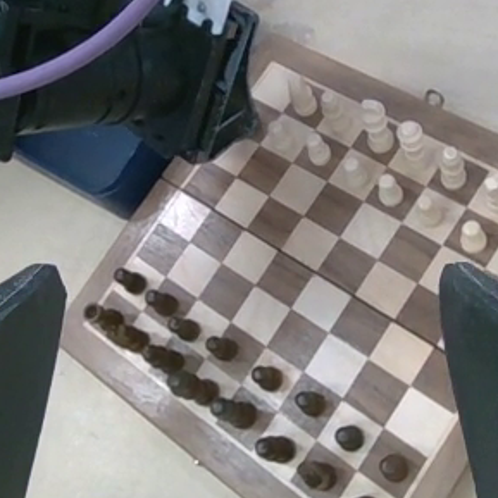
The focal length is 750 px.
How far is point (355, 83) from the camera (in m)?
0.550
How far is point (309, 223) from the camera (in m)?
0.519
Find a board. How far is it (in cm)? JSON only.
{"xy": [295, 266], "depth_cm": 51.1}
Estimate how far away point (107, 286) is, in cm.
55.0
